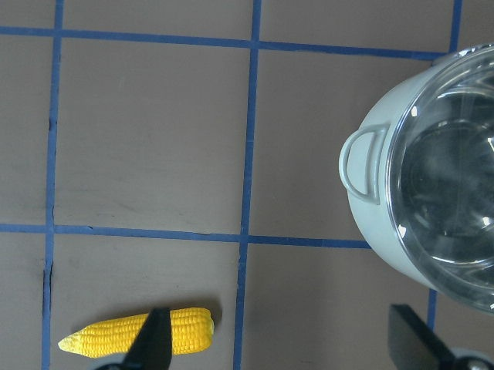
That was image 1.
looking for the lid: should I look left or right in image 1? Right
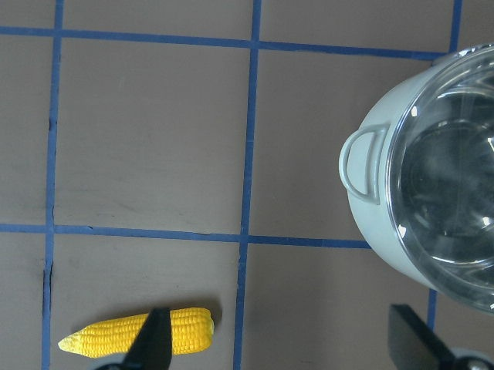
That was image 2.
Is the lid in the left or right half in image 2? Right
